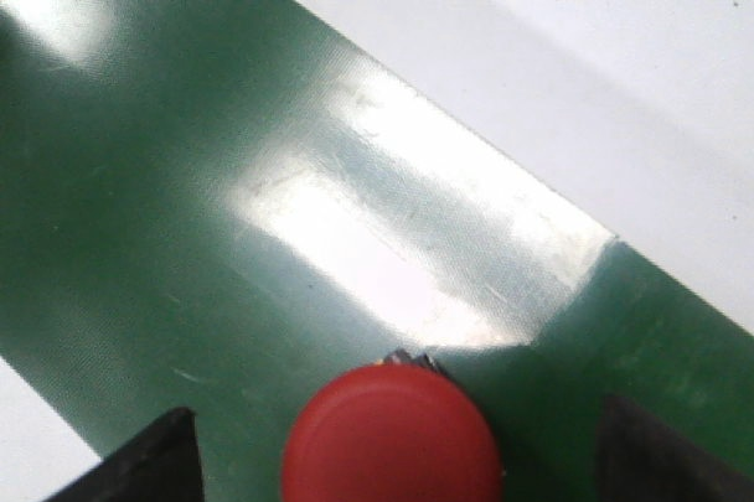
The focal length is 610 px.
Relative to the jaws and in their own frame, the red button is 0.1 in to the left, 0.2 in down and 0.1 in forward.
